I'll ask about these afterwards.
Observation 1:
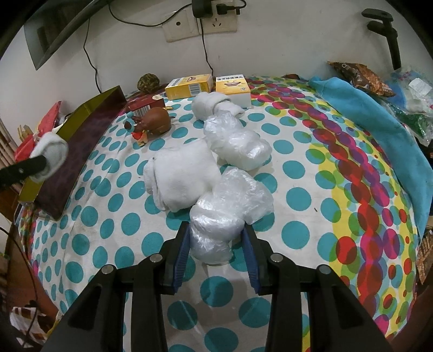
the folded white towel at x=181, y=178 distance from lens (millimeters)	118
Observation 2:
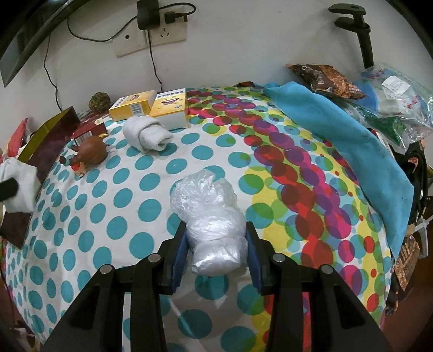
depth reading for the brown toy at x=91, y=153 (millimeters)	168
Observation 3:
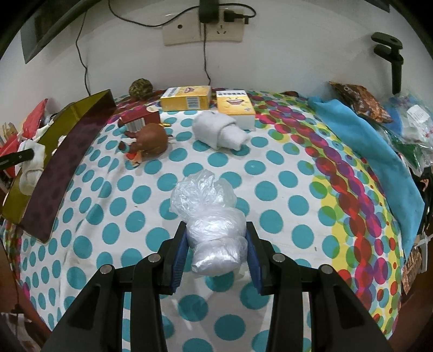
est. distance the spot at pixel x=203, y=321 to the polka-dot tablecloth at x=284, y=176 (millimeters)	167
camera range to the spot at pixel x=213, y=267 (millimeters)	81
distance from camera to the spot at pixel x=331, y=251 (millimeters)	123
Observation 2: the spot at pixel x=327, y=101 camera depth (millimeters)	156
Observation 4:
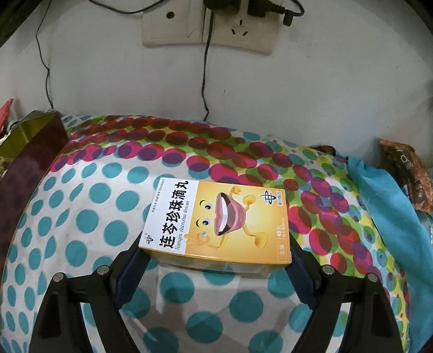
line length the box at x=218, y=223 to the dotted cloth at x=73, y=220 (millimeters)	142
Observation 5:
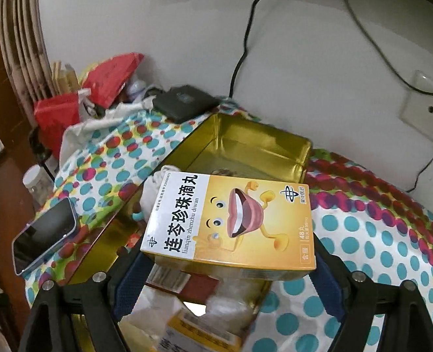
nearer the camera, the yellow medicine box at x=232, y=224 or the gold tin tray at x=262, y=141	yellow medicine box
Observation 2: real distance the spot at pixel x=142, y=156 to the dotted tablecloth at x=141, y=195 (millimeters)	60
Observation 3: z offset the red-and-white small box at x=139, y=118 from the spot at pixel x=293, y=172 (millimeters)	37
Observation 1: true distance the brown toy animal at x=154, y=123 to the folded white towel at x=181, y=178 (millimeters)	127
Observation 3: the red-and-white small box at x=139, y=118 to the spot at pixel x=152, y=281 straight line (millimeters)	230
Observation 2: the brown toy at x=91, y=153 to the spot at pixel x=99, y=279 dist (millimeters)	178
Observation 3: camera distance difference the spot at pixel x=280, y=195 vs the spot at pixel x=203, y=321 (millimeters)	67
